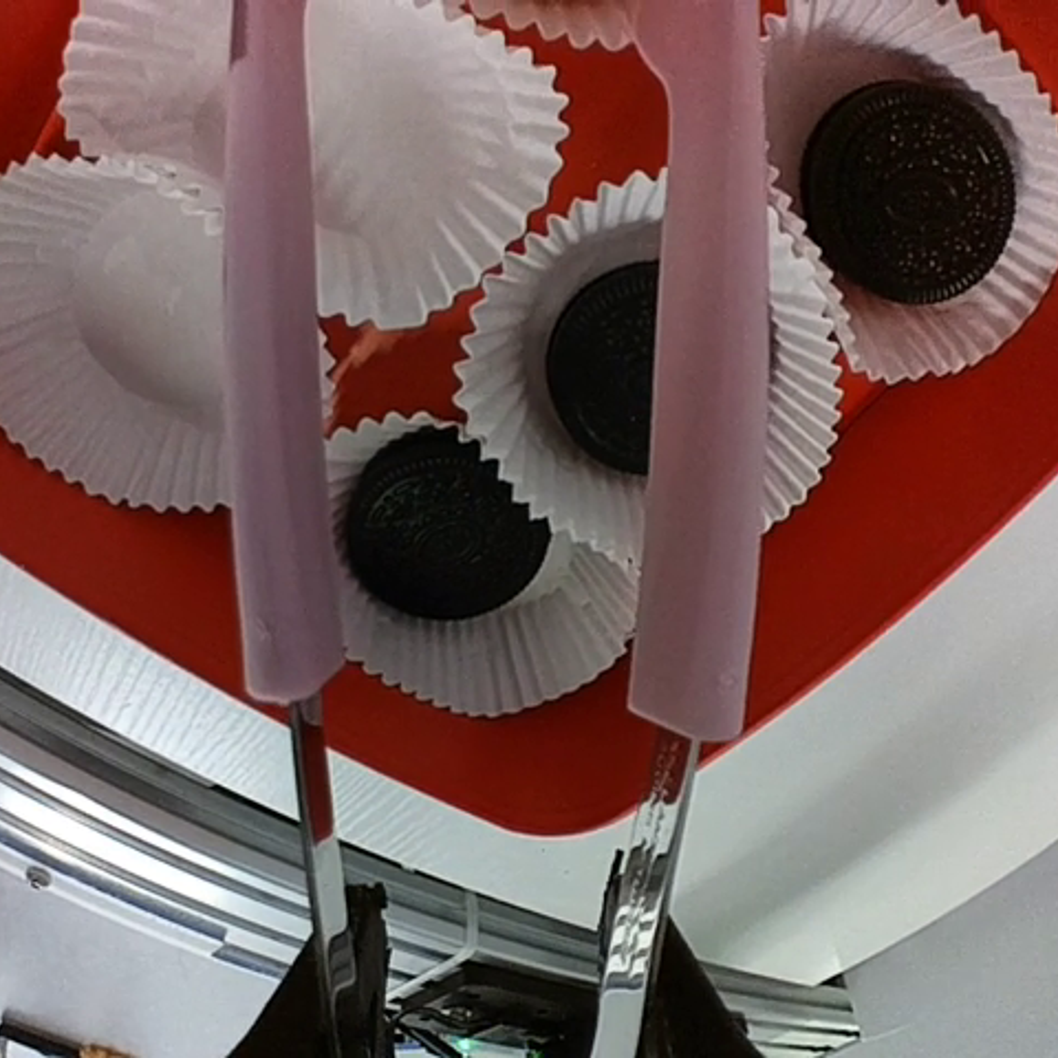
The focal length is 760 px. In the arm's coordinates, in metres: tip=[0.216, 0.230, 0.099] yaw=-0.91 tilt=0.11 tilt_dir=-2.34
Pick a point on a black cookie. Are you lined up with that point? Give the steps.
Black cookie: at (444, 545)
Where the gripper would land: (478, 547)
Gap right in the image ≈ -0.008 m
Gap up in the image ≈ 0.001 m
Image right, in the arm's axes = (cos(yaw), sin(yaw)) = (cos(-0.91), sin(-0.91)) = (0.614, -0.790)
Image up, in the arm's axes = (-sin(yaw), cos(yaw)) = (0.790, 0.614)
Move = gap right × image right + gap up × image up = -0.008 × (0.614, -0.790) + 0.001 × (0.790, 0.614) = (-0.004, 0.007) m
Target = tip + move = (0.216, 0.230) + (-0.004, 0.007) = (0.212, 0.237) m
Length of the move = √((-0.004)² + 0.007²) = 0.008 m
Lined up (within 0.02 m)? 0.008 < 0.02, so yes
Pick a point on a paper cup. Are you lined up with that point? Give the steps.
Paper cup: at (829, 49)
Where the gripper would land: (478, 547)
Gap right in the image ≈ 0.063 m
Gap up in the image ≈ 0.108 m
Image right, in the arm's axes = (cos(yaw), sin(yaw)) = (cos(-0.91), sin(-0.91)) = (0.614, -0.790)
Image up, in the arm's axes = (-sin(yaw), cos(yaw)) = (0.790, 0.614)
Move = gap right × image right + gap up × image up = 0.063 × (0.614, -0.790) + 0.108 × (0.790, 0.614) = (0.124, 0.017) m
Target = tip + move = (0.216, 0.230) + (0.124, 0.017) = (0.340, 0.247) m
Length of the move = √(0.124² + 0.017²) = 0.125 m
Lined up (within 0.02 m)? 0.125 ≥ 0.02, so no
